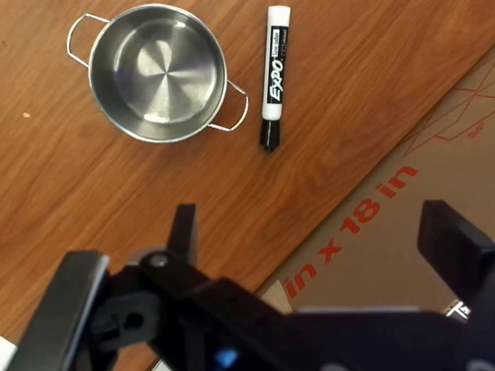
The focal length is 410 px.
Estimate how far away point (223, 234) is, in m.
0.389
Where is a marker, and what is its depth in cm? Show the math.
Position in the image: (280, 12)
Edge pixels: (270, 151), (279, 5)
Span in the image = sqrt((279 - 270)^2 + (151 - 5)^2) = 146 px
Physical span: about 12.1 cm
Depth = focal length * physical span / span in the image = 410 * 12.1 / 146 = 34.0 cm
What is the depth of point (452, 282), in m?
0.140
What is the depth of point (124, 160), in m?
0.367
